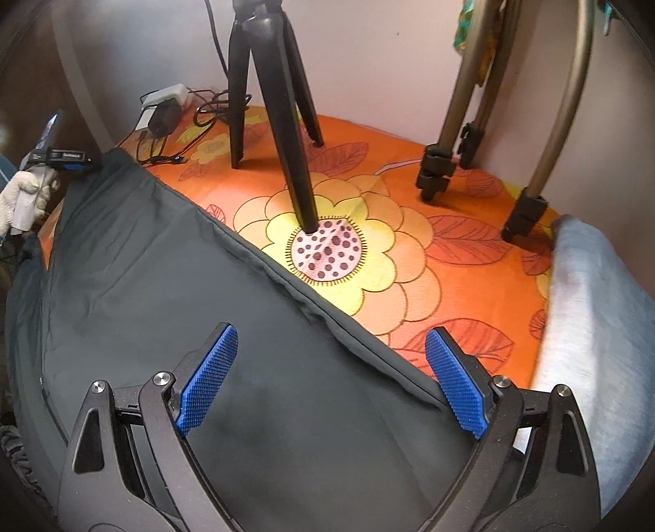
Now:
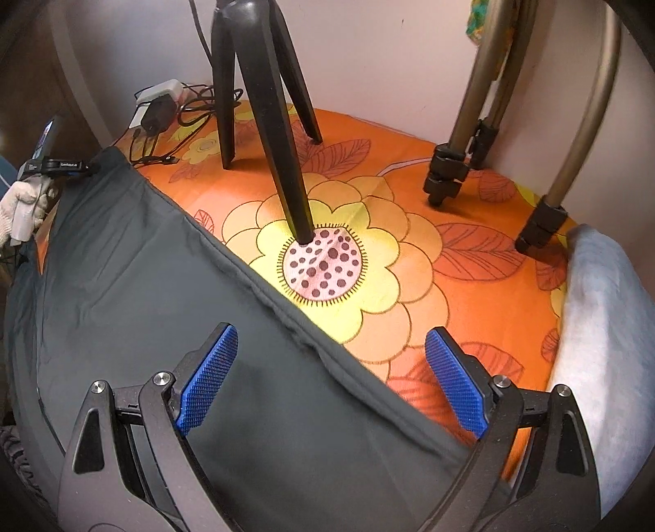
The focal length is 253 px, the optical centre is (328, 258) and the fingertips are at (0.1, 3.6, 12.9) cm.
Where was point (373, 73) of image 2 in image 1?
[370, 81]
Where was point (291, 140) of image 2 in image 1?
[299, 141]
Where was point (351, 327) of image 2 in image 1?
[353, 304]
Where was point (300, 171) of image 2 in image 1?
[307, 167]
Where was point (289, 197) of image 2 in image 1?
[297, 190]
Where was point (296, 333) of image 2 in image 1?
[306, 305]
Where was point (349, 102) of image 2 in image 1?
[348, 108]
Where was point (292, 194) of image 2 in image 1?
[300, 188]
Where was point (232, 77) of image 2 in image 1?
[245, 83]
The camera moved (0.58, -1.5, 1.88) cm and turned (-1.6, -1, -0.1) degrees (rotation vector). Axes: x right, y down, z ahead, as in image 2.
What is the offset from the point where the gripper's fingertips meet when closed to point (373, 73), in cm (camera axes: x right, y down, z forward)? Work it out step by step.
Match in image 1: (370, 81)
Lens distortion: too large to triangulate
Estimated depth ≈ 20.6 cm
Right of the camera ≈ 4.6 cm
Down from the camera ≈ -19.1 cm
Offset = (right, down, depth) - fingertips = (4.6, -19.1, 20.6) - (0.1, 3.6, 12.9) = (4.5, -22.7, 7.7) cm
Between the fingers? no
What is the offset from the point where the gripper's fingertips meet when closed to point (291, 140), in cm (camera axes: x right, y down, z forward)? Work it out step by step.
Match in image 1: (299, 141)
Lens distortion: too large to triangulate
Estimated depth ≈ 13.4 cm
Right of the camera ≈ -2.1 cm
Down from the camera ≈ -6.8 cm
Offset = (right, down, depth) - fingertips = (-2.1, -6.8, 13.4) - (0.1, 3.6, 12.9) = (-2.2, -10.4, 0.5) cm
Between the fingers? no
